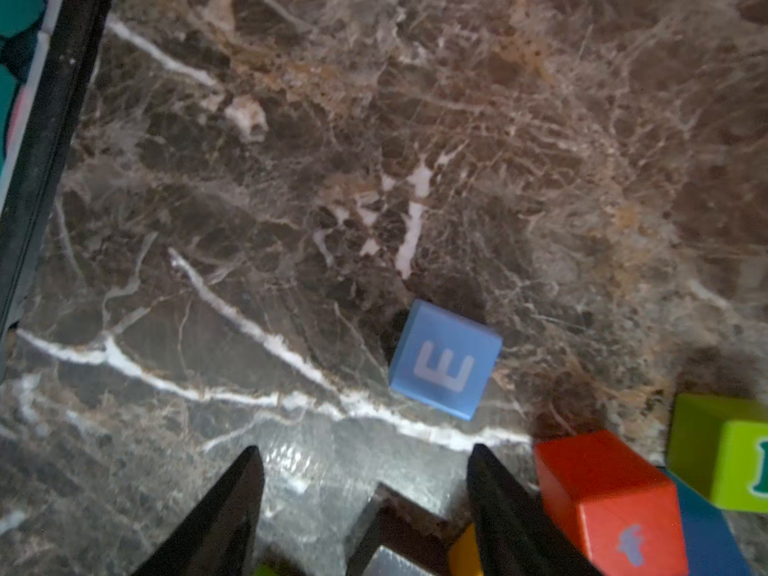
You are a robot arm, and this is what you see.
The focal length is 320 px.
Would the cube at (741,452) survive a crop that discards everything to the right of the gripper? Return JSON.
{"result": "no"}
If this photo were printed on clear film and viewed from the back, would the cube at (741,452) be on the right or left of the blue block at (447,351)? Return JSON.
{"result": "left"}
